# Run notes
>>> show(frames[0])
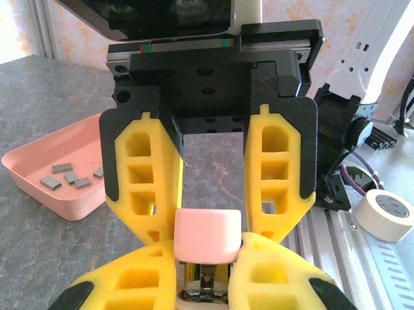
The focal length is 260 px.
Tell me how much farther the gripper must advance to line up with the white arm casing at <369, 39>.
28.4 cm
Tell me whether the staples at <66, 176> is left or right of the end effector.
left
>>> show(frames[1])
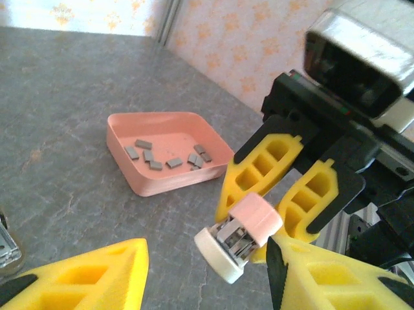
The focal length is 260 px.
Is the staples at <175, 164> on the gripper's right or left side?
left
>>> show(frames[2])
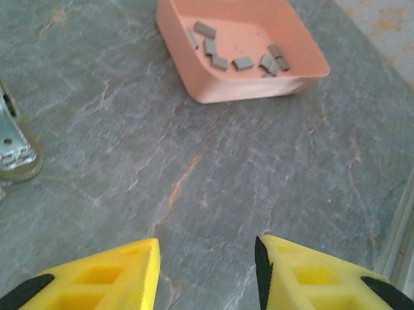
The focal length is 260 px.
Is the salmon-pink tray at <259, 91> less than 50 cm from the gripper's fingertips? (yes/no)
yes
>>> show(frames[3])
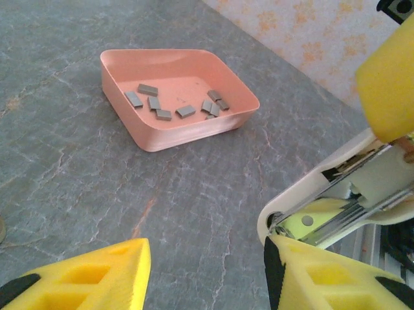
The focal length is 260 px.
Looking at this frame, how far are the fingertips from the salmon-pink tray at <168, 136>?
17.8 cm
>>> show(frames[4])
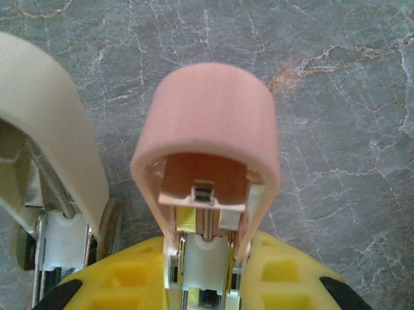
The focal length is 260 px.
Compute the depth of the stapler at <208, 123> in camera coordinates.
4.7 cm
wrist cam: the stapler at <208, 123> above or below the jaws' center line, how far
up 5.7 cm
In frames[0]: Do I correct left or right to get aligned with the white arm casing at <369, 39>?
right
